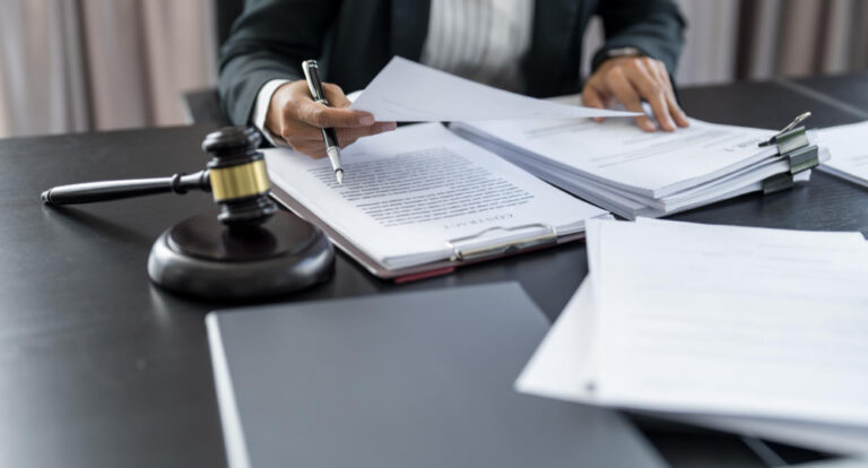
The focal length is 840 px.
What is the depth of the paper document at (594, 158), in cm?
90.9
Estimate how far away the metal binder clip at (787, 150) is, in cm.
86.1
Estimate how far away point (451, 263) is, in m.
0.680
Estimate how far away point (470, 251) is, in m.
0.688
